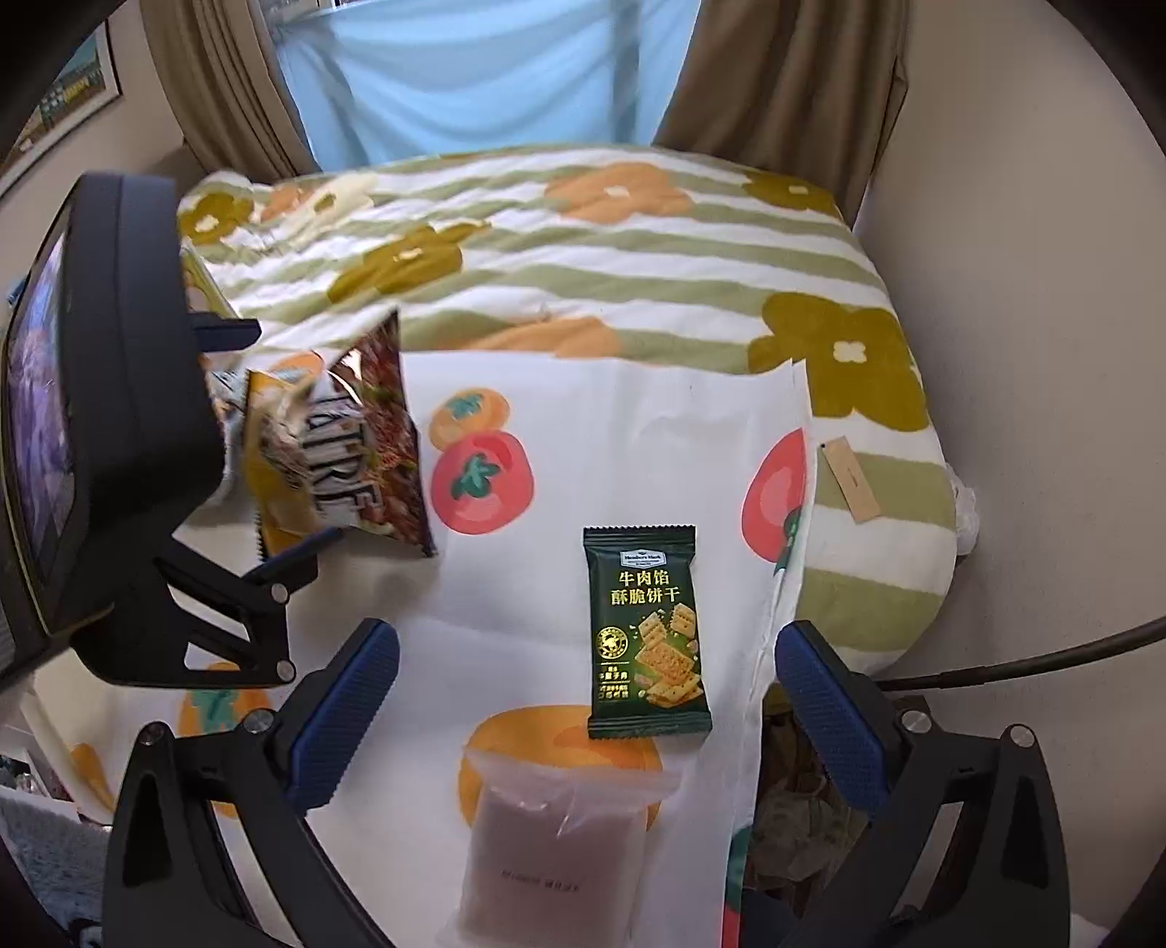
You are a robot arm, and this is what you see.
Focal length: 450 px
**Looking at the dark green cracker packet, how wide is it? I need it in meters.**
roughly 0.047 meters

